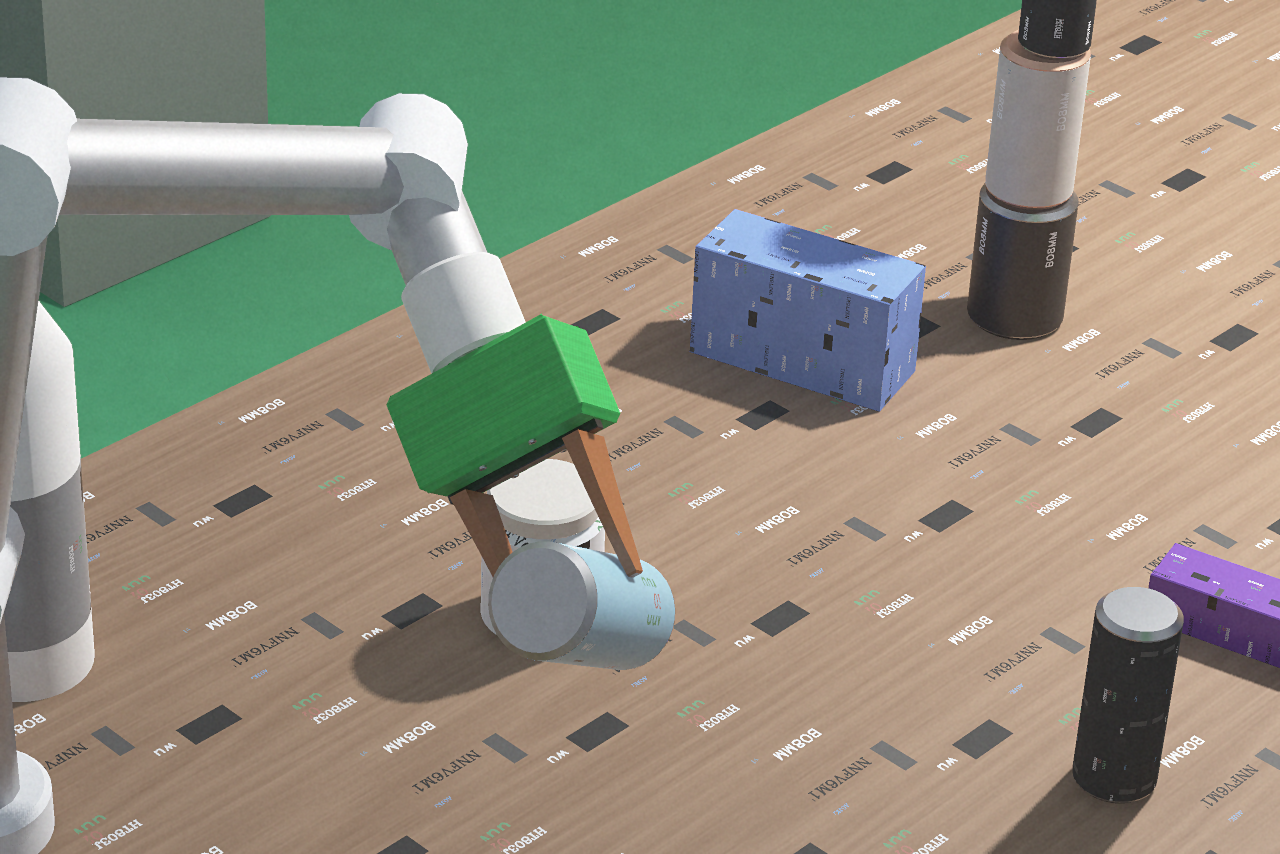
Estimate how far from the lens point (612, 573) is. [feet] No need to be exact. Format: JSON
=> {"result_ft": 6}
Camera distance of point (719, 563), in feet? No need to be exact. Format: JSON
=> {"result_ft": 7}
Range to the can at (1020, 267), in feet? No need to be exact. Format: JSON
=> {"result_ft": 8}
Estimate depth: point (1055, 203). [feet] No need to be exact. Format: JSON
=> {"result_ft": 8}
Please report the distance between the lens and point (1242, 712). [feet] No need to be exact. Format: JSON
=> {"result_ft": 7}
How far off is point (64, 594) from whoever took this picture, in feet? No need to be exact. Format: JSON
=> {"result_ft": 7}
Along the viewing direction, how far away is point (794, 310), in feet? No need to be exact. Format: JSON
=> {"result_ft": 8}
Can you tell how far point (1074, 494) is from the camera, in feet? No need to be exact. Format: JSON
=> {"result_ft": 7}
